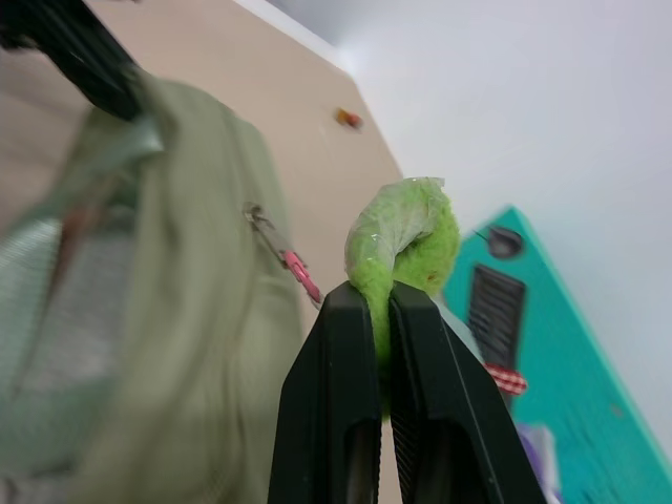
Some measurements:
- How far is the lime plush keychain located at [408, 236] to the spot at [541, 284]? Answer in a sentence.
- The real-world distance between the lime plush keychain located at [408, 236] and the spot at [541, 284] is approximately 479 mm.
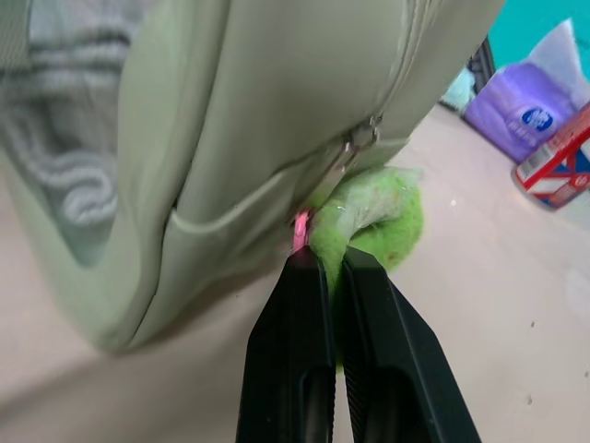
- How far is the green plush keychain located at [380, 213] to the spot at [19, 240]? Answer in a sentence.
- The real-world distance between the green plush keychain located at [380, 213] and the spot at [19, 240] is approximately 115 mm.
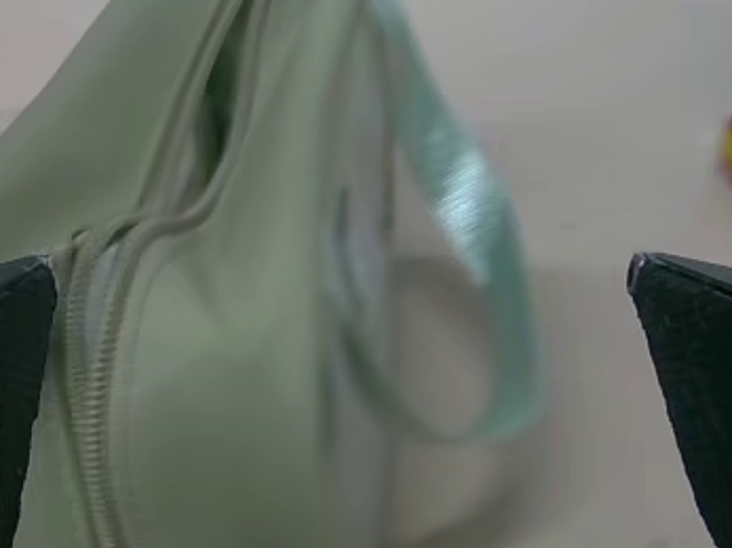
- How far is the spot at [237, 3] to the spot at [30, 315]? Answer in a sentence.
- The real-world distance between the spot at [237, 3] and the spot at [30, 315] is approximately 134 mm.
